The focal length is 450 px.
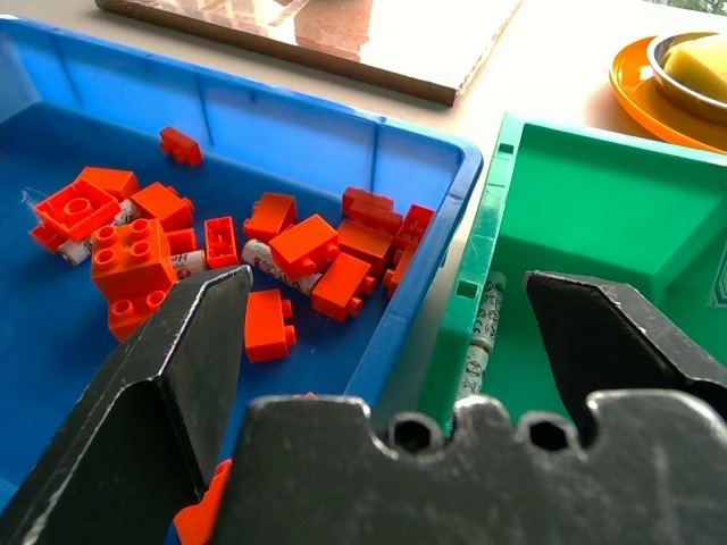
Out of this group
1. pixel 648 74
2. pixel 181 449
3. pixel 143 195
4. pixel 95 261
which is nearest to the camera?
pixel 181 449

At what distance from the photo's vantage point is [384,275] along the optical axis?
248 mm

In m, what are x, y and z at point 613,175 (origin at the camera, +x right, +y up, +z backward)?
(0.128, 0.048, -0.221)

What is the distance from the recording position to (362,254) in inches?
9.63

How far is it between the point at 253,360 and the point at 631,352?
177 millimetres

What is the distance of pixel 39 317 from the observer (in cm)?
23.6

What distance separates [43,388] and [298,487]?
0.728ft

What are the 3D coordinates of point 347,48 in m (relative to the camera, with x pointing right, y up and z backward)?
(-0.010, 0.202, -0.402)

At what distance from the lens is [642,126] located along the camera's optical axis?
36.3 centimetres

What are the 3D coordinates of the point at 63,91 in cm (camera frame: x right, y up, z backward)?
(-22.5, 13.8, -33.8)

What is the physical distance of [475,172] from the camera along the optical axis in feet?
0.727

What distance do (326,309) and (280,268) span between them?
0.112ft

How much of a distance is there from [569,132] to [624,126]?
195 mm

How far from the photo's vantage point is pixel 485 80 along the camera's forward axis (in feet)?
1.332

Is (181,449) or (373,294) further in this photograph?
(373,294)

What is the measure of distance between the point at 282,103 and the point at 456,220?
0.131 metres

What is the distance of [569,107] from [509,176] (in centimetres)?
23.3

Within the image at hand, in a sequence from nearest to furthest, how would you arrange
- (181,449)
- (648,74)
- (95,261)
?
(181,449) → (95,261) → (648,74)

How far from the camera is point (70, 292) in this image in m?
0.246

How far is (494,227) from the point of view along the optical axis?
7.20 inches

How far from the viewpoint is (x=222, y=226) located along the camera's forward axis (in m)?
0.252

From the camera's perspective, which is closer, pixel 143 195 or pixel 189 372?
pixel 189 372
